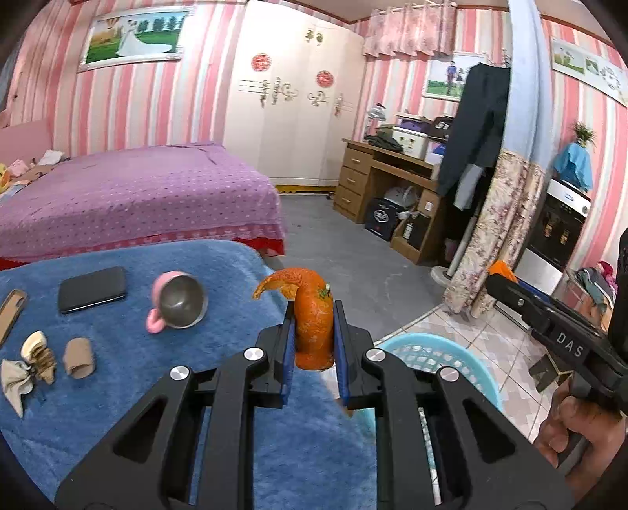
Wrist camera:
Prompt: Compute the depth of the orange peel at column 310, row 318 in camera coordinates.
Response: 10.1 centimeters

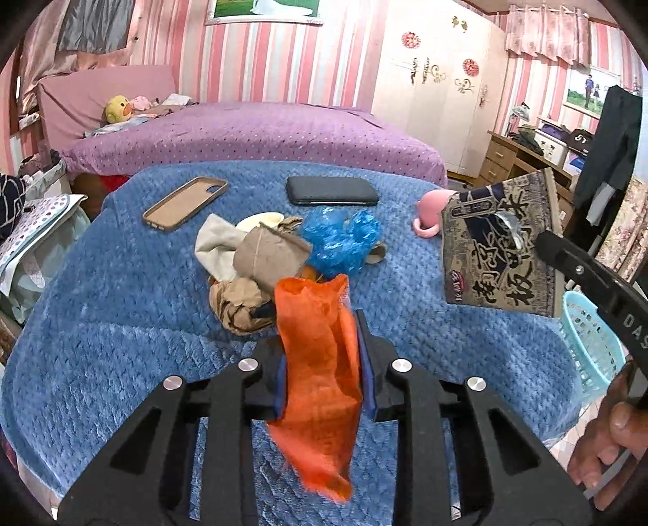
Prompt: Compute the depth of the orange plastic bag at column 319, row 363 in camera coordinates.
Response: 8.6 centimeters

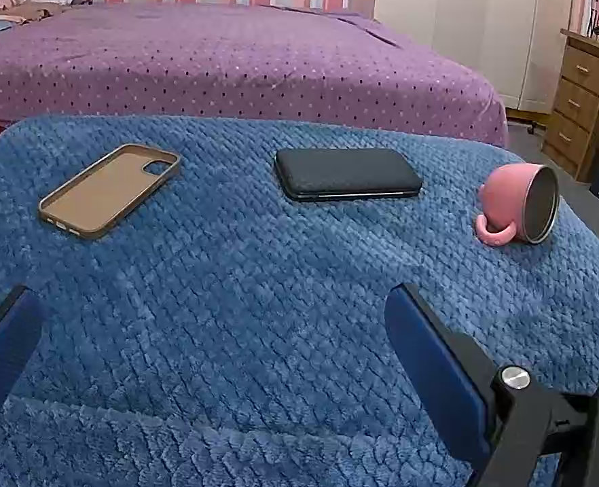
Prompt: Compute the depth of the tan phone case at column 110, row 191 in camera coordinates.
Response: 35.5 centimeters

